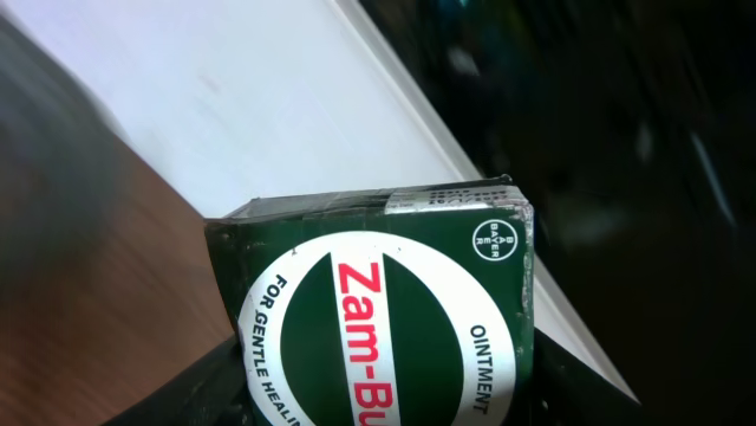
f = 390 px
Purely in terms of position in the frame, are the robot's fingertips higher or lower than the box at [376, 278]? lower
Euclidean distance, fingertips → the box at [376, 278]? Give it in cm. roughly 2.9 cm
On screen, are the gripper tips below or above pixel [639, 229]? below
